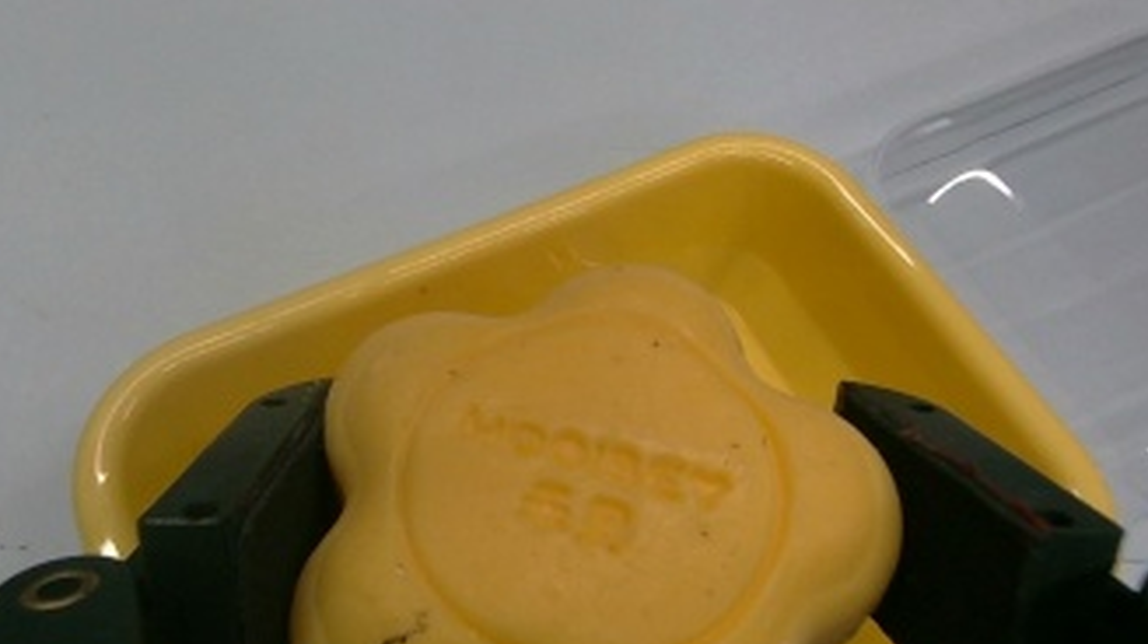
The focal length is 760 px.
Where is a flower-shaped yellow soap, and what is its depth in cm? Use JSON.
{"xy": [607, 551], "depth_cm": 6.0}
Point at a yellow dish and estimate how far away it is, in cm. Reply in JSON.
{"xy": [740, 211], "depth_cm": 13.5}
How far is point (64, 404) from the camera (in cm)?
14.5
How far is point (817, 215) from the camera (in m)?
0.127
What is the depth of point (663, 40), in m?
0.191
